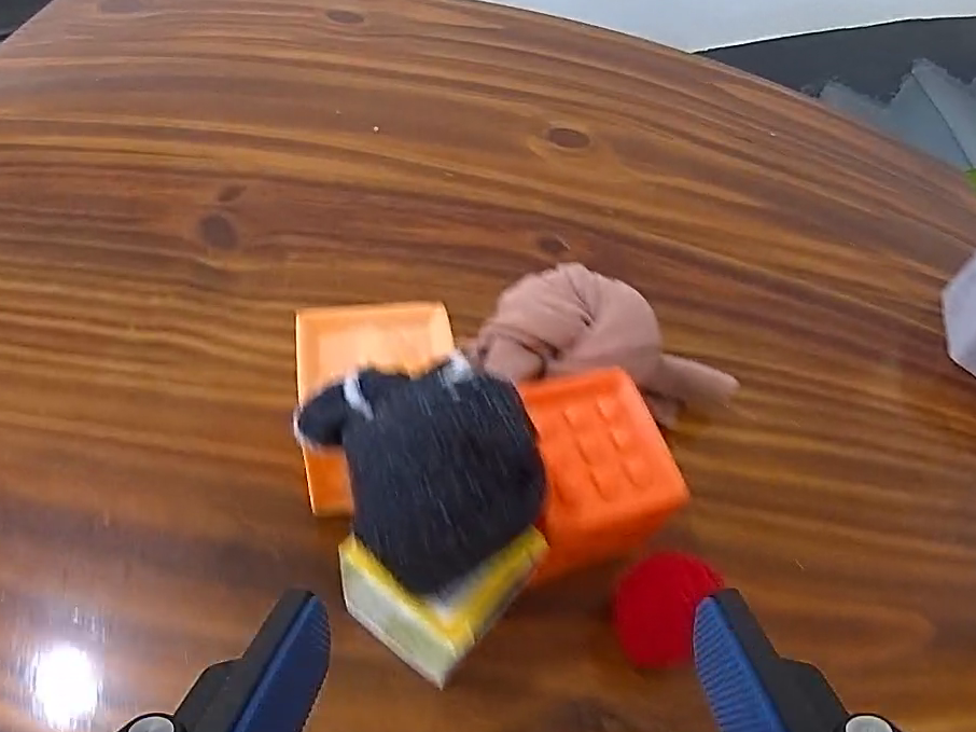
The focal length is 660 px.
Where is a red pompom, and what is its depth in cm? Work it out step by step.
Pixel: (664, 606)
Endpoints: (633, 665), (685, 553)
Size in the image = √((685 − 633)² + (665 − 553)²) = 123 px
Physical size ≈ 4.3 cm
Depth = focal length × physical size / size in the image = 660 × 4.3 / 123 = 23.1 cm
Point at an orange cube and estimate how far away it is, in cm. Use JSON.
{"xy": [609, 460], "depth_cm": 21.7}
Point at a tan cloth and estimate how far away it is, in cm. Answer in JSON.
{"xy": [582, 326], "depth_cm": 25.0}
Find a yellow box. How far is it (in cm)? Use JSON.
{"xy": [442, 601], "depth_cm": 17.7}
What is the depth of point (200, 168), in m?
0.322
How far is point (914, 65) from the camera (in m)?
1.405
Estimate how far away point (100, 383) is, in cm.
24.4
